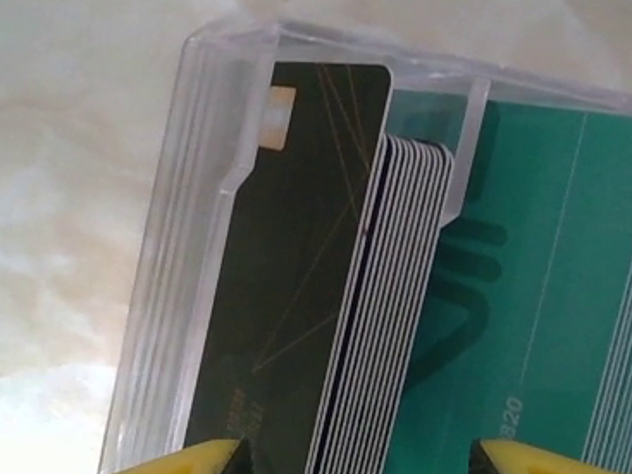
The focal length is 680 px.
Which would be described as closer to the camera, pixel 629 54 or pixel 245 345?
pixel 245 345

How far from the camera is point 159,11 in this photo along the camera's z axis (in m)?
0.14

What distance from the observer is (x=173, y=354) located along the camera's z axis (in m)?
0.15

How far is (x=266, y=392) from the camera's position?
0.11 m

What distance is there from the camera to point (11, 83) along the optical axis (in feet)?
0.48

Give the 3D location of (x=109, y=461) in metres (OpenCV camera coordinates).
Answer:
(-0.046, 0.050, 0.157)

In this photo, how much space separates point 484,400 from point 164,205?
0.08 meters

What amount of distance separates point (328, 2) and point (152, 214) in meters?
0.06

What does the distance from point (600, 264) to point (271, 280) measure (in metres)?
0.05

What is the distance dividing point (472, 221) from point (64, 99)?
0.09m

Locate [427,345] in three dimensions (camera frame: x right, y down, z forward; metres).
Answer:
(0.017, 0.017, 0.105)

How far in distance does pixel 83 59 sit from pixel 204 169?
0.112 ft

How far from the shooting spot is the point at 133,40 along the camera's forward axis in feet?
0.48

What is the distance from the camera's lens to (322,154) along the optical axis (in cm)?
10.1

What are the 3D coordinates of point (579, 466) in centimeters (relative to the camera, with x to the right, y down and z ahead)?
(3.1, 2.7, 7.9)

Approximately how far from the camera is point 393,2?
14.8 centimetres

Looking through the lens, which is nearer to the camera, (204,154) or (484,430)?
(484,430)

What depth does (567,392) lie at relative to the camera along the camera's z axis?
9.3 cm

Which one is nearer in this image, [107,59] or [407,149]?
[407,149]

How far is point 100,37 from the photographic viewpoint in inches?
5.72
